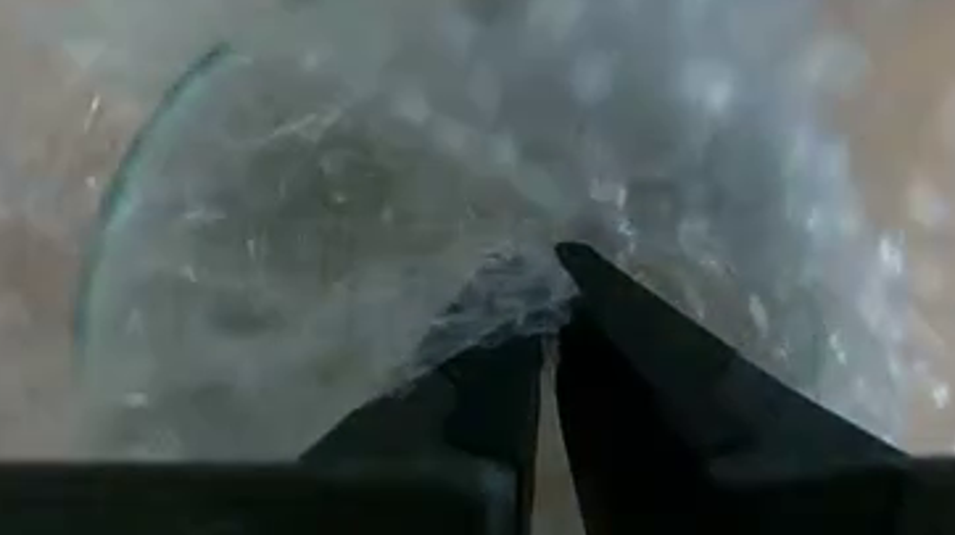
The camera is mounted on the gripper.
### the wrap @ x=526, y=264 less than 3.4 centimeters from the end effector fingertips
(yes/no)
yes

